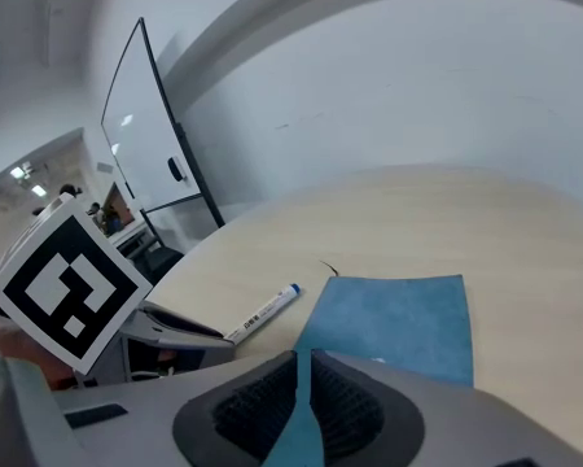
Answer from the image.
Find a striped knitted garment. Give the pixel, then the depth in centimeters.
This photo doesn't show any striped knitted garment.
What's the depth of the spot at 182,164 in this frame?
~82.0 cm.
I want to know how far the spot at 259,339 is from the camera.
~19.3 cm.
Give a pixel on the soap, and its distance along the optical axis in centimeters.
I can't see the soap here.
